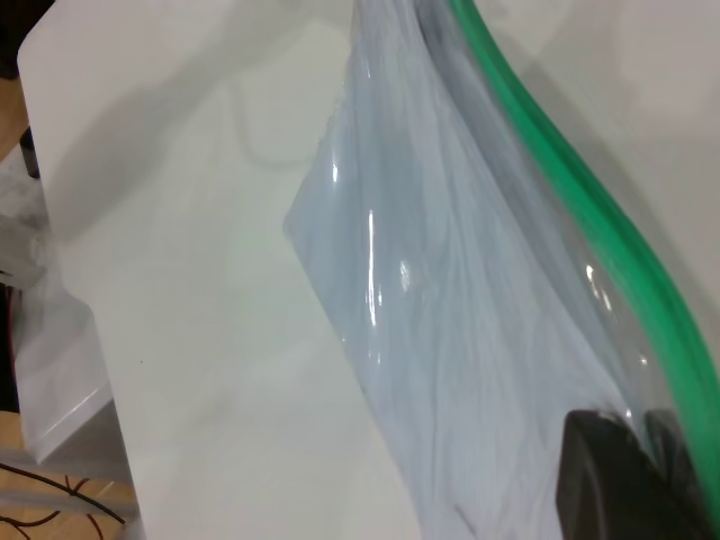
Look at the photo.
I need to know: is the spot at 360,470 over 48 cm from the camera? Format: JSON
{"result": false}
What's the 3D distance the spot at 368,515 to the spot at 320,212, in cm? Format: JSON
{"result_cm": 17.9}
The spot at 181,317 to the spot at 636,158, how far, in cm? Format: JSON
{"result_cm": 30.1}
